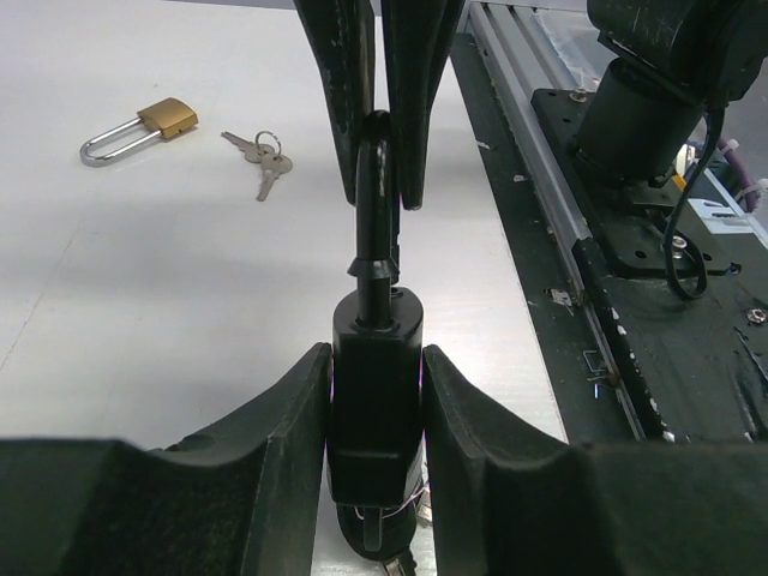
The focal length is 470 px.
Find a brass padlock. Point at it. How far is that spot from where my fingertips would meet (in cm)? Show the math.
Where the fingertips would meet: at (374, 353), depth ≈ 14.9 cm
Brass padlock: at (169, 119), depth ≈ 30.2 cm
Forward = object depth - fingertip depth = 30.2 - 14.9 = 15.3 cm
Right of the fingertips ≈ -13.8 cm
Down from the fingertips ≈ -13.3 cm
Distance = √(forward² + right² + down²) = √(15.3² + (-13.8)² + (-13.3)²) = 24.5 cm
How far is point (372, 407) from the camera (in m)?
0.111
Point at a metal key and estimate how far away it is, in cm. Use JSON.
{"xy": [276, 165], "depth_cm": 29.7}
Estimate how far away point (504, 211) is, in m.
0.318
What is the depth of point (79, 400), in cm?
18.8
